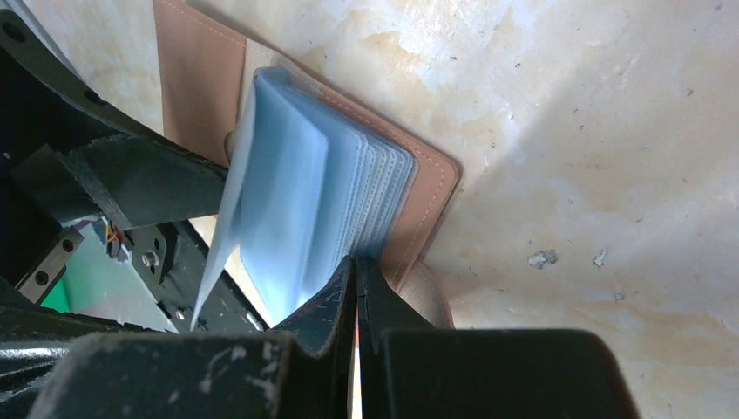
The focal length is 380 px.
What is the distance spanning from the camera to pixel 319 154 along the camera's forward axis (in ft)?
0.42

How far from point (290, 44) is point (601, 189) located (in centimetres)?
11.6

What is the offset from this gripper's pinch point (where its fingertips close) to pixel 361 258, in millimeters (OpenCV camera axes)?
(1, -3, -9)

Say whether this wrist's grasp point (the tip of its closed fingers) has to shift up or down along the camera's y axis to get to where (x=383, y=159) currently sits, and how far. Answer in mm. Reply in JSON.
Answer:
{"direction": "up", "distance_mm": 37}

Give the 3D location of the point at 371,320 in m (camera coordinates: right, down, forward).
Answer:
(0.000, 0.024, 0.084)

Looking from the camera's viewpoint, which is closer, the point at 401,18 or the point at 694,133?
the point at 694,133

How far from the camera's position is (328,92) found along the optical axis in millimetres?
136

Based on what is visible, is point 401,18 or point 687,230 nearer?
point 687,230

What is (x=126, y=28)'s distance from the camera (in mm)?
213

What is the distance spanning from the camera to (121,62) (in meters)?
0.23

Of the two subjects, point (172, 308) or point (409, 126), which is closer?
point (409, 126)

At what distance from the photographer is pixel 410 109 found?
0.398 ft

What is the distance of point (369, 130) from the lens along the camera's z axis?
0.13 meters

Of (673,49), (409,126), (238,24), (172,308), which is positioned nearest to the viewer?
(673,49)

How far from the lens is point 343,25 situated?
126mm

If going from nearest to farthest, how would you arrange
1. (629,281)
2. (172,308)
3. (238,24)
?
(629,281)
(238,24)
(172,308)

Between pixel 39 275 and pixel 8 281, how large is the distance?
11 mm

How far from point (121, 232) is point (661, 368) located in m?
0.35

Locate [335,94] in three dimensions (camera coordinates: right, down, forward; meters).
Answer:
(-0.012, -0.042, 0.135)

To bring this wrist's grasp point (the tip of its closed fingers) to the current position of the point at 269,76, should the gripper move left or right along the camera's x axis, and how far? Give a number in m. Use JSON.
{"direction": "left", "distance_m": 0.035}

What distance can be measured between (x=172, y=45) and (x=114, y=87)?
10.5cm

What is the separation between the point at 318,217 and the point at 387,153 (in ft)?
0.12

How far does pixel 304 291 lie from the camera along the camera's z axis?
15.8cm

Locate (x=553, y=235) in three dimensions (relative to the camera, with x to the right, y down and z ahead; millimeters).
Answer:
(53, 7, 107)

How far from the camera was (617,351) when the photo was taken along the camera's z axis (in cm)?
10.7

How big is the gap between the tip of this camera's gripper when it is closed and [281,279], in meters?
0.04

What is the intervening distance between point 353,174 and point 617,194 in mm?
74
